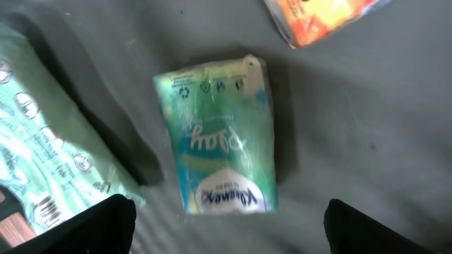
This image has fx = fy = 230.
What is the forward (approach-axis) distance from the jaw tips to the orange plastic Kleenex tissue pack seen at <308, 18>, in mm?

25 millimeters

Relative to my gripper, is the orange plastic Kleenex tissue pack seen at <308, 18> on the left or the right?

Right

